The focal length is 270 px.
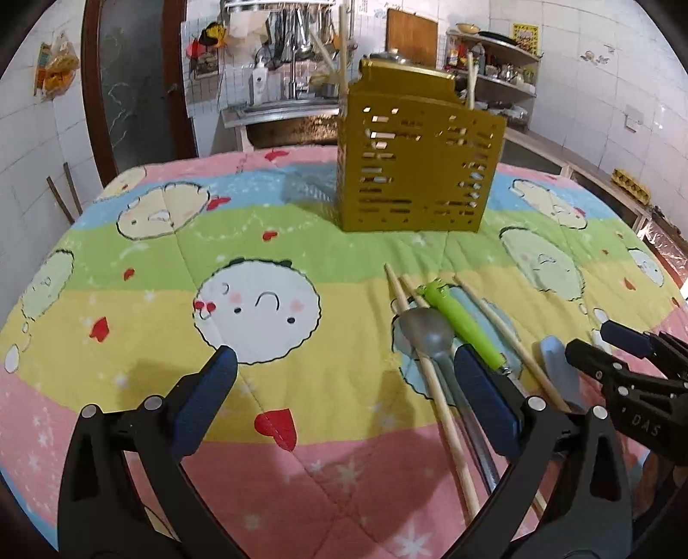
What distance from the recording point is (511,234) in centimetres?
25.3

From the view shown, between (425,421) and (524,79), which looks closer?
(425,421)

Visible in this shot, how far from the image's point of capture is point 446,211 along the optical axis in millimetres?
245

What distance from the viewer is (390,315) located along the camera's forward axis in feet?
0.579

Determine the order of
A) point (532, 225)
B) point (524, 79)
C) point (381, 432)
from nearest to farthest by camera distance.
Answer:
point (381, 432) → point (532, 225) → point (524, 79)

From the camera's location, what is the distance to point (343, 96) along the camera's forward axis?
183mm

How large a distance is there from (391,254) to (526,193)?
0.305 metres

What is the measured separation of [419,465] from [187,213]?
314mm

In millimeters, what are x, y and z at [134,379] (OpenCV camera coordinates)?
(-136, 68, 122)

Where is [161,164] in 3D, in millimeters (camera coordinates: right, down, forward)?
(-351, -210, 393)

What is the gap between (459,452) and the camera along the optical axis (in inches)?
4.20

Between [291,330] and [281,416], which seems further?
[291,330]

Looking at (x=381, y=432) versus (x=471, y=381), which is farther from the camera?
(x=381, y=432)

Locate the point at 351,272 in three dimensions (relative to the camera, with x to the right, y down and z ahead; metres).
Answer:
(0.006, -0.001, 0.206)

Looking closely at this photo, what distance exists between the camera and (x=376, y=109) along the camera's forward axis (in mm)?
174

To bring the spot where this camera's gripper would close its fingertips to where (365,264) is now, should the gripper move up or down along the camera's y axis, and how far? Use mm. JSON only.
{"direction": "up", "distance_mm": 43}

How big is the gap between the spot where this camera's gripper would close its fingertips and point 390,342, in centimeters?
4.3

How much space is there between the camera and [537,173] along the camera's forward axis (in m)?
0.429

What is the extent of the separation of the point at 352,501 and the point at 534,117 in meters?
2.320

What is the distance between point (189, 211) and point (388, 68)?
0.267 meters

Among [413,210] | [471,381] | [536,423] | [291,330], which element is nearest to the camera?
[536,423]

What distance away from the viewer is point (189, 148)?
117.9 centimetres

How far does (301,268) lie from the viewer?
20.7 cm

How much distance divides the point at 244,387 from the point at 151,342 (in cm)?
7.9

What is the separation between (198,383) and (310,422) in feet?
0.223

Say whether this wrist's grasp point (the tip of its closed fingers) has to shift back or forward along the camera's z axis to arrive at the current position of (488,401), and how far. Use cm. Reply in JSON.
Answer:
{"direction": "back", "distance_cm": 5.6}

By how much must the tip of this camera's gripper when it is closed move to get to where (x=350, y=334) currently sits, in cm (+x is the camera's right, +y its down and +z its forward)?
(0.4, 0.3, 3.4)
